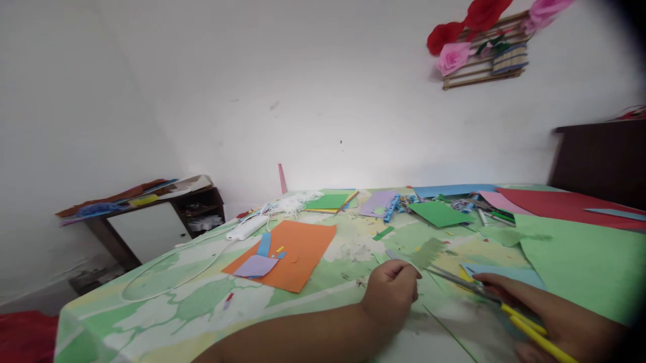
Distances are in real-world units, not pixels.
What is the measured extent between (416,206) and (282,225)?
18.56 inches

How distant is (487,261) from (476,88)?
2.564 feet

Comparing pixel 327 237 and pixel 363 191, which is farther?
pixel 363 191

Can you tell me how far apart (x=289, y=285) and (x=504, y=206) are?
2.171 feet

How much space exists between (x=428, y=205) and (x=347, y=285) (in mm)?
428

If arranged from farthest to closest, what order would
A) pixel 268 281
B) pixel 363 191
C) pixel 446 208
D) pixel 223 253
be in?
pixel 363 191 → pixel 446 208 → pixel 223 253 → pixel 268 281

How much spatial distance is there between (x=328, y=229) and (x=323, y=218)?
85 mm

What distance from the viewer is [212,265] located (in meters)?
0.401

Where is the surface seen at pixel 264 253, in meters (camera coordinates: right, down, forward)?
(-0.161, 0.248, 0.418)

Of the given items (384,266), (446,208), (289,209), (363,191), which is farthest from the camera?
(363,191)

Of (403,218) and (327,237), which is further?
(403,218)

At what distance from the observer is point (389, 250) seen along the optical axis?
0.368 m

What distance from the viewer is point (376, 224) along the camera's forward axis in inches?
19.20

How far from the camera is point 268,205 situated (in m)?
0.750

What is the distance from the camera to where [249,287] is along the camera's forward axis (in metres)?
0.315

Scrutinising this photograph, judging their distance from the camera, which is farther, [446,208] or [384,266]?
[446,208]

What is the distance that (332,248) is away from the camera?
1.310 ft

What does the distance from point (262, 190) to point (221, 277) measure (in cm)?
120.6

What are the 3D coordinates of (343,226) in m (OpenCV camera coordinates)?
(0.059, 0.185, 0.504)

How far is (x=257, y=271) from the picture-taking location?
35.4 cm

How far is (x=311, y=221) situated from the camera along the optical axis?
568 mm

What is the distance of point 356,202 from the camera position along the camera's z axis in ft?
2.285

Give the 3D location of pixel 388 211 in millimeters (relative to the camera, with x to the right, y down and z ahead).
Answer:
(214, 129, 534)
